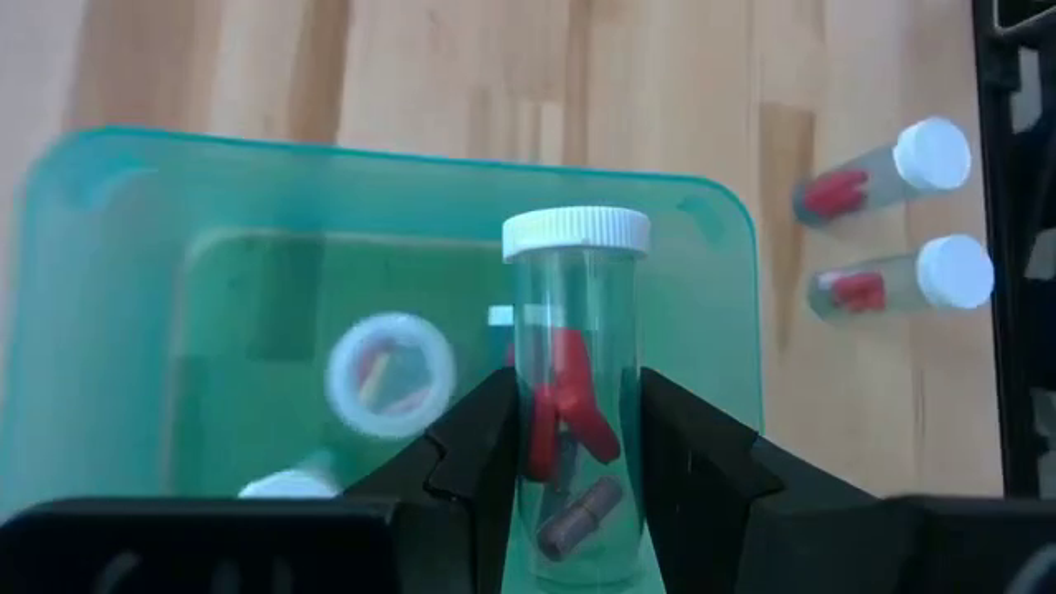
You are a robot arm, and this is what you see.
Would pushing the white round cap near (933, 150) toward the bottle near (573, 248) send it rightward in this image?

No.

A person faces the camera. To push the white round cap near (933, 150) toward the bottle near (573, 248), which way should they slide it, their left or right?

Right.

